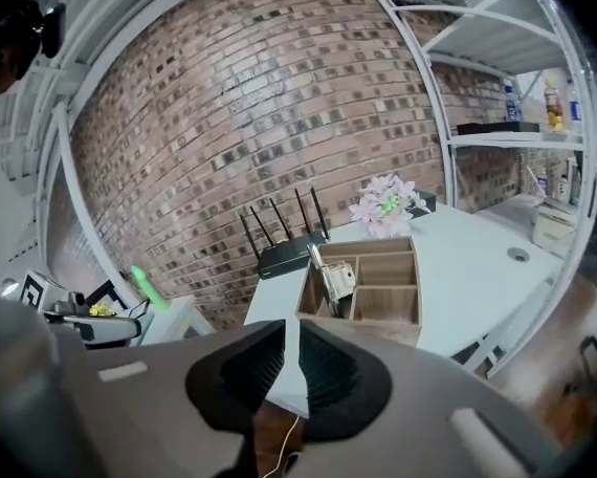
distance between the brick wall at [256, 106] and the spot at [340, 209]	55.4 cm
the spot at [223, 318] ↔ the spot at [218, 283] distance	32.3 cm
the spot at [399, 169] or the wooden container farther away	the spot at [399, 169]
